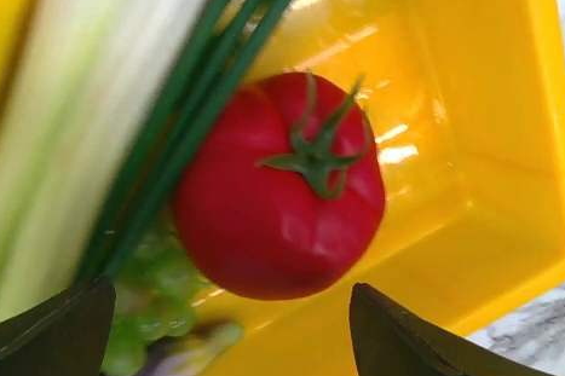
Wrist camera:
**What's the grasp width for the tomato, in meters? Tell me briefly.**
Roughly 0.071m.

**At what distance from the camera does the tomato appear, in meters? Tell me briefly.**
About 0.146m from the camera.

